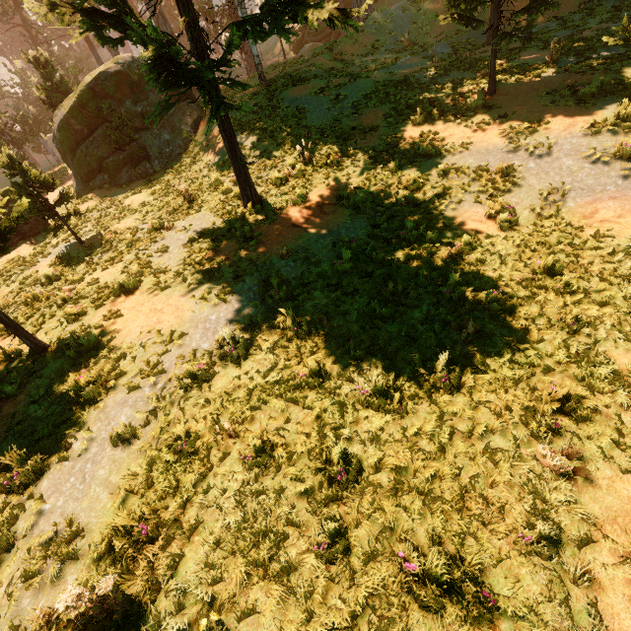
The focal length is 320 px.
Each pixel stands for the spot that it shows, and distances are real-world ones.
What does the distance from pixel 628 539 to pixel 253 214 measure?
36.2 ft

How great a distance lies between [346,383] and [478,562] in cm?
280

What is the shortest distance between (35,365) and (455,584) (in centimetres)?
867

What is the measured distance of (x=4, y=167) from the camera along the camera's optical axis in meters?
10.7

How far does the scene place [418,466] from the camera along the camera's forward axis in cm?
418

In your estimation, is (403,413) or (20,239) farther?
(20,239)

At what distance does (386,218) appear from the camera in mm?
9531

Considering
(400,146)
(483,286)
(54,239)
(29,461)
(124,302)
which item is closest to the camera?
(29,461)

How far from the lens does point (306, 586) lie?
10.9 ft

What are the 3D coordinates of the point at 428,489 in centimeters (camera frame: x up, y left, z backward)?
(-217, -141, -393)

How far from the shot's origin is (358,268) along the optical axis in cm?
792

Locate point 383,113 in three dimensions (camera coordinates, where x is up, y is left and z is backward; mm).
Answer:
(8647, -2897, -13531)

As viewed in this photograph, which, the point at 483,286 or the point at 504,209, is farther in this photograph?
the point at 504,209

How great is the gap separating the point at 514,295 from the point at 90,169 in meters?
21.8

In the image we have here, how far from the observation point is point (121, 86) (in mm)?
16172

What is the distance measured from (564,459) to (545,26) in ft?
82.0

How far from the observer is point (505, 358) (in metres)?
5.30

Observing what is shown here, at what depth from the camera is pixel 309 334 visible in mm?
6461

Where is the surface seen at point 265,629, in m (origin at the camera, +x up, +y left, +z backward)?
(-3.13, 0.50, -3.14)

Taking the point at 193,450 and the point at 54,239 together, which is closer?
the point at 193,450

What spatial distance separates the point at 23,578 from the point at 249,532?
289 cm

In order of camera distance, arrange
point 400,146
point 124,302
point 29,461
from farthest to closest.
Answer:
point 400,146, point 124,302, point 29,461

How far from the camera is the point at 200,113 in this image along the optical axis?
18.6 metres
